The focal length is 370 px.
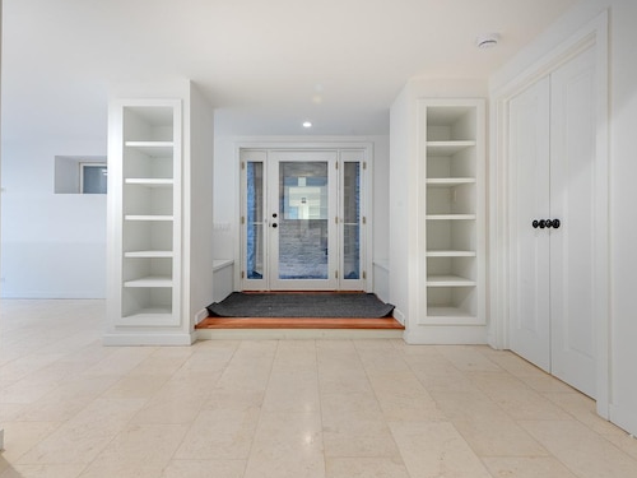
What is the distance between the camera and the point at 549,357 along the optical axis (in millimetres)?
2733

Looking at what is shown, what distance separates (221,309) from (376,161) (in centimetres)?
309

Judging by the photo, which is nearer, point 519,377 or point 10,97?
point 519,377

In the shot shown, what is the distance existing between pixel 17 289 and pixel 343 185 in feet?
17.5

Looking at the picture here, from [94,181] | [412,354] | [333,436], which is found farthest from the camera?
[94,181]

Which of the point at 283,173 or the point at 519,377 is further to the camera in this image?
the point at 283,173

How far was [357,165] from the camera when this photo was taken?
5560 millimetres

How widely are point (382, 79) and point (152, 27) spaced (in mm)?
1944

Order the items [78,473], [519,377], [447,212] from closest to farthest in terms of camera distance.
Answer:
[78,473] < [519,377] < [447,212]

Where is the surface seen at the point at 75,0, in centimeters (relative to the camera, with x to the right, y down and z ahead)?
(-145, -142, 211)

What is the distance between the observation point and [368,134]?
536cm

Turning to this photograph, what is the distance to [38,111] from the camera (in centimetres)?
412

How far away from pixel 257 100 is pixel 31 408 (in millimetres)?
3196

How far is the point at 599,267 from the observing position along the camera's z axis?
2.12 meters

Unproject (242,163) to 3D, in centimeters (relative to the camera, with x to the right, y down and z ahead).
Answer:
(-115, -112, 543)

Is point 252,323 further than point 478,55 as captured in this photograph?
Yes

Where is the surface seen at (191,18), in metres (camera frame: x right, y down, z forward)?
(-0.82, -1.42, 2.33)

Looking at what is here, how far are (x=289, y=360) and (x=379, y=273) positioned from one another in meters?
2.56

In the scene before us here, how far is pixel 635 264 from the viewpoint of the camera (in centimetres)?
191

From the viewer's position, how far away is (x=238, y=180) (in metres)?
5.38

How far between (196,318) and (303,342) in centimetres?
106

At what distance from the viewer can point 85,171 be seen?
596 cm

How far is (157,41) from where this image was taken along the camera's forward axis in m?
2.60
